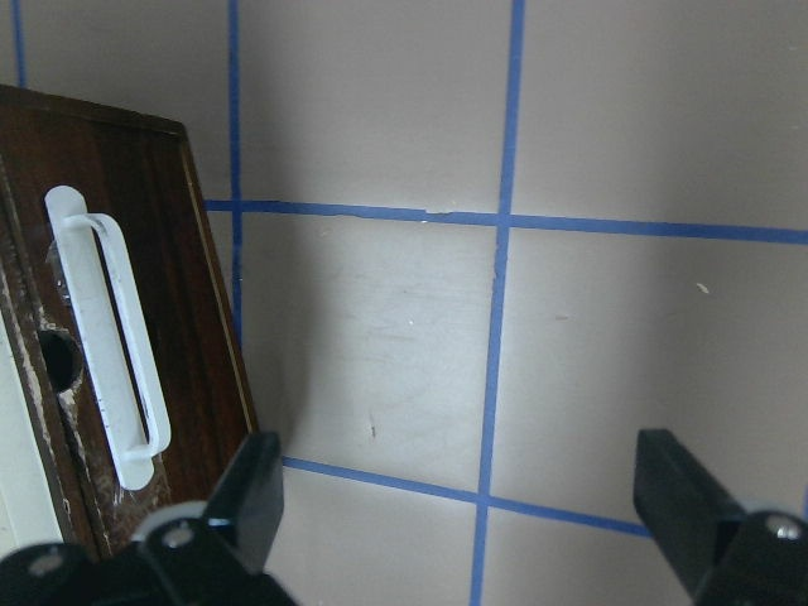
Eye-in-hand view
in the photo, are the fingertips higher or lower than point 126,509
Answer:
higher
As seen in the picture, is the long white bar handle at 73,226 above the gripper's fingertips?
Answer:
yes
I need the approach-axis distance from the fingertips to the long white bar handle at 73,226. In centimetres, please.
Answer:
about 22.4 cm
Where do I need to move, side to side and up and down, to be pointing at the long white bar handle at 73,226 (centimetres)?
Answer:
23.3 cm left, 4.0 cm up
